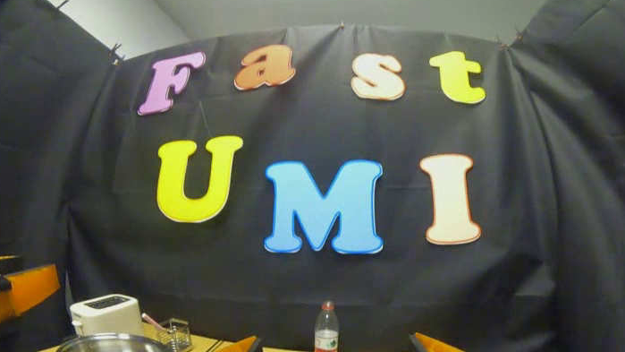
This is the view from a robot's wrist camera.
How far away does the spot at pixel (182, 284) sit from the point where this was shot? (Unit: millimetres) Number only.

804

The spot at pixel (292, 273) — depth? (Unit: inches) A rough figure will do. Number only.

30

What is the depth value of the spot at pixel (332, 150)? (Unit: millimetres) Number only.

861

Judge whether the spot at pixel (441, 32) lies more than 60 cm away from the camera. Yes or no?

yes

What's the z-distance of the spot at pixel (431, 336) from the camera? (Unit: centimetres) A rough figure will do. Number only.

63

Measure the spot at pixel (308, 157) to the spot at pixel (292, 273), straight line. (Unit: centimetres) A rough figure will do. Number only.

39

